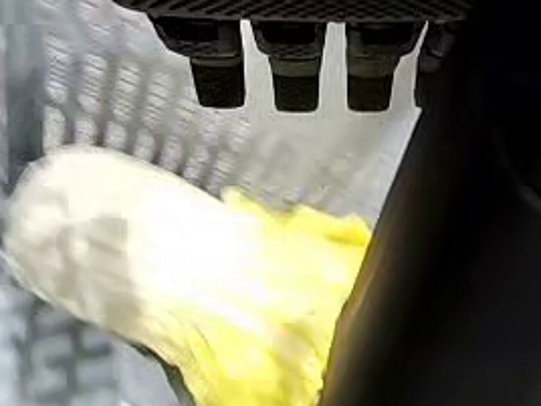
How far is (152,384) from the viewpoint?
319 millimetres

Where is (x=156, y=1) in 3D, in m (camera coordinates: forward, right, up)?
(0.084, -0.015, 0.027)

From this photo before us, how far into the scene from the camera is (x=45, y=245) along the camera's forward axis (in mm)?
266

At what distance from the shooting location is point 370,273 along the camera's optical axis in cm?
7.6

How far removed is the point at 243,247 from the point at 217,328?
36 mm

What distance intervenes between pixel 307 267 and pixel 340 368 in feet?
0.65

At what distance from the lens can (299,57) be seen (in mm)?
133

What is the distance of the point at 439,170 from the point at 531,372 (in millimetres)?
22

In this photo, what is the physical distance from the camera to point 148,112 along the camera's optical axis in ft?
1.00

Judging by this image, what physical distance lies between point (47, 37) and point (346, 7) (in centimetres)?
22.0

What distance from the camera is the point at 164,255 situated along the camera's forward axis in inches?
10.45

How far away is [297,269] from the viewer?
0.28 m

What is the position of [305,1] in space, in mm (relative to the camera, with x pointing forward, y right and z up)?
(78, 5, 26)

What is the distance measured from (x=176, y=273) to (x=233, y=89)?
130 millimetres

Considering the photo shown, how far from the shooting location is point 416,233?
0.208 ft

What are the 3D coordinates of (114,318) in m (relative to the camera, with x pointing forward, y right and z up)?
(0.272, -0.065, -0.048)

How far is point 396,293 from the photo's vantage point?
0.218 feet
